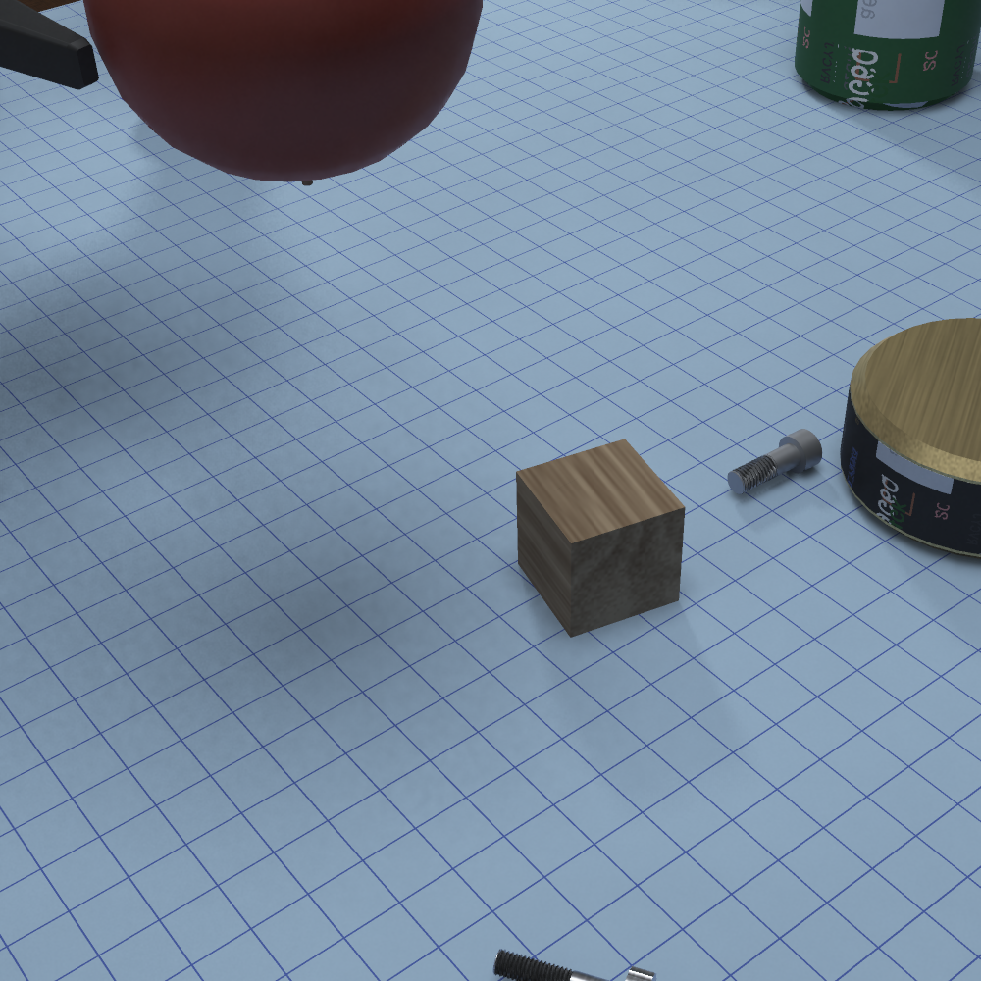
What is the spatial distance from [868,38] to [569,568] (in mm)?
359

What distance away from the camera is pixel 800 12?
695 mm

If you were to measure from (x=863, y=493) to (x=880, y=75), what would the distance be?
283 mm

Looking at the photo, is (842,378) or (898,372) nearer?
(898,372)

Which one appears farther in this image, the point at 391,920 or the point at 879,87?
the point at 879,87

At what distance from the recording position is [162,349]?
55.1cm

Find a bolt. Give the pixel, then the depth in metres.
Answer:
(778, 461), 0.475 metres

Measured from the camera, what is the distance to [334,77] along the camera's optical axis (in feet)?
0.966

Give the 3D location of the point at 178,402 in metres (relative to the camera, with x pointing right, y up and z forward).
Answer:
(-0.107, 0.030, 0.525)

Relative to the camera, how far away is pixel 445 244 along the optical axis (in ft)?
1.983

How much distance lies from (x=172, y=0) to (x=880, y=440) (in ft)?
0.812

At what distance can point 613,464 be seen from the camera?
17.11 inches

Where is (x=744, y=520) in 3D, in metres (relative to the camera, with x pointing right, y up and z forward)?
(0.077, -0.009, 0.468)

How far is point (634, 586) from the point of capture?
1.407 ft

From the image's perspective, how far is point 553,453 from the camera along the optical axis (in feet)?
1.629

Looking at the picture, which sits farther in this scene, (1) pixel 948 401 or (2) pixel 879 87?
(2) pixel 879 87

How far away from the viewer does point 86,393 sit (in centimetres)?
53.0

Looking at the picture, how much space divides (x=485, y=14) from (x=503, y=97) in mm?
102
